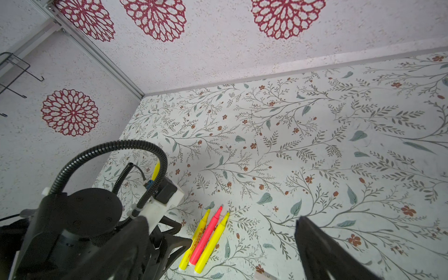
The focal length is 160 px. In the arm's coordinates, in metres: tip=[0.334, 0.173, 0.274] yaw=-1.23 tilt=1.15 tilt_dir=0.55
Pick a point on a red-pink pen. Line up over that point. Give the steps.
Red-pink pen: at (201, 245)
Spot straight below the gripper: (281, 246)
Error right in the picture ~ -0.159 m
Error up in the picture ~ 0.006 m
Picture right, in the arm's axes = (cos(yaw), sin(yaw)) = (cos(-1.23), sin(-1.23)) = (0.334, -0.942)
Picture up, in the arm's axes = (-sin(yaw), cos(yaw)) = (0.942, 0.334)
Move = error right * picture right + error up * picture up = -0.159 * (0.334, -0.942) + 0.006 * (0.942, 0.334) = (-0.047, 0.152) m
Target = tip + move = (0.334, 0.173) + (-0.047, 0.152) = (0.287, 0.325) m
Distance to move = sqrt((-0.047)**2 + 0.152**2) = 0.159 m
Already lined up (within 0.02 m)? 0.159 >= 0.02, so no
